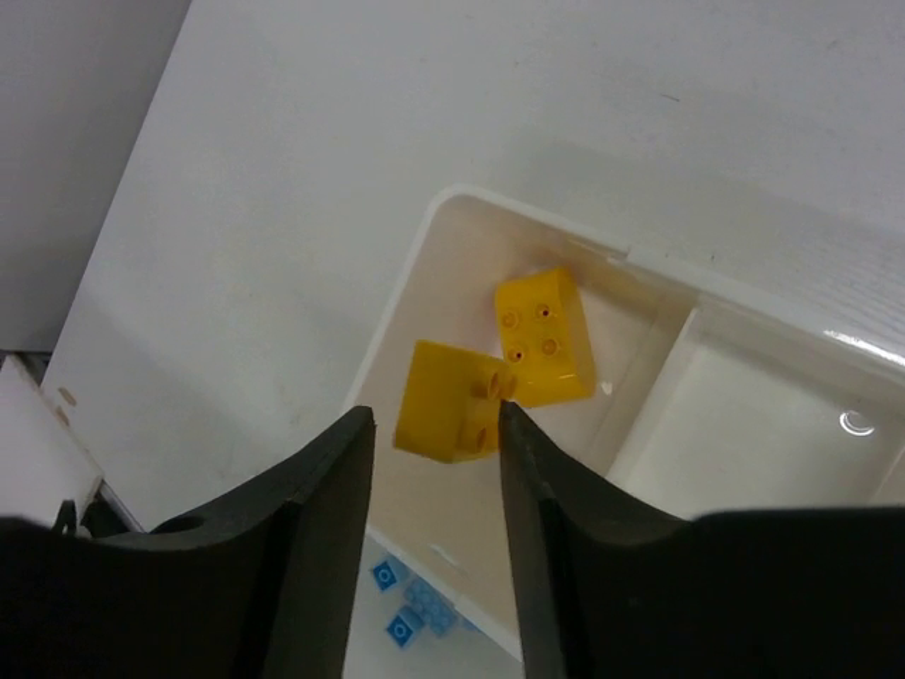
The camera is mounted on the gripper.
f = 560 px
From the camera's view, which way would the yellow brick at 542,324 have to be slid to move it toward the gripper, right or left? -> Left
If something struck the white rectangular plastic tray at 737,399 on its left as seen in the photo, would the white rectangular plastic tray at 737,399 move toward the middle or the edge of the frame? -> The edge
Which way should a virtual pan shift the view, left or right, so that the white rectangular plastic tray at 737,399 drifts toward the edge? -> Left
